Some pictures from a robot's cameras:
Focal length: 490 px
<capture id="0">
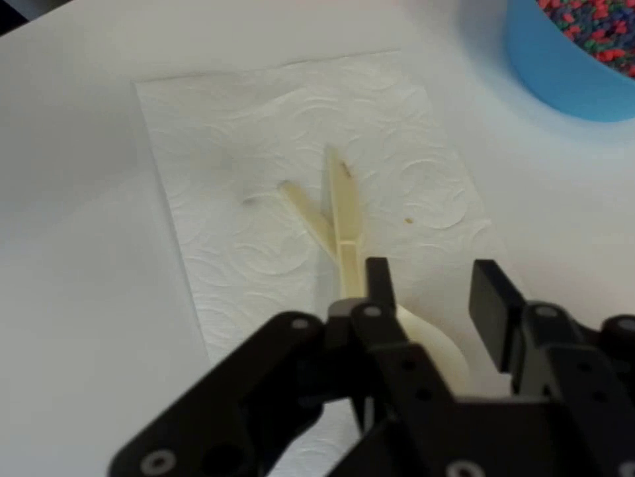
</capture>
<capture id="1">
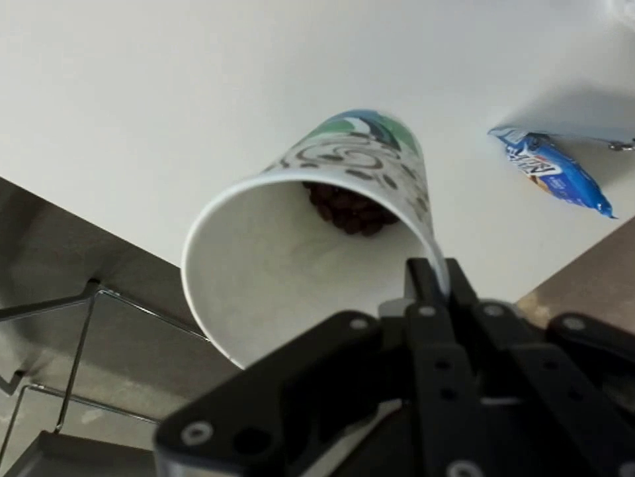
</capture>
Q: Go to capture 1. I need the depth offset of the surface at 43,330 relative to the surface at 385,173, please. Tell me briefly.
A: by 138.0 centimetres
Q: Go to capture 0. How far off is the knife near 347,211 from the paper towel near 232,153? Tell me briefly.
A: About 7.4 centimetres, straight-line.
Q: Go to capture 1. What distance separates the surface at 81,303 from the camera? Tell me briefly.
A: Roughly 141.9 centimetres from the viewpoint.
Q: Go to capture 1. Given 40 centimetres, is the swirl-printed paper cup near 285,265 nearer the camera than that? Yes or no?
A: yes
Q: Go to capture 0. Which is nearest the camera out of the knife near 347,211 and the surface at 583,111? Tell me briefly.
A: The knife near 347,211 is the nearer one.
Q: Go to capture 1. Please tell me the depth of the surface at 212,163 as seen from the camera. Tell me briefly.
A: I'd say 39.3 centimetres.
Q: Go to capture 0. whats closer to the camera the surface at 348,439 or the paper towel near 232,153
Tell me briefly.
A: Pretty sure it's the surface at 348,439.
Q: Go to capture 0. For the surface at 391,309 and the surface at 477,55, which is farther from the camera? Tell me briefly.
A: It's the surface at 477,55.
